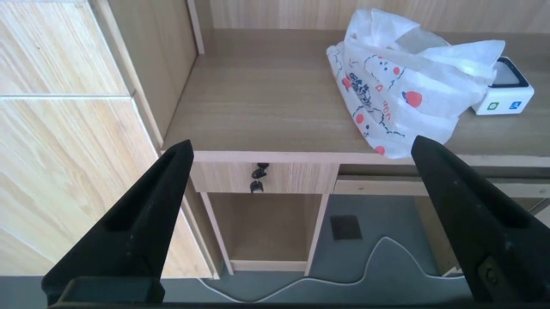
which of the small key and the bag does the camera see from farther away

the small key

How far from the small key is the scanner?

0.484 meters

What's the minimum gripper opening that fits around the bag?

0.241 meters

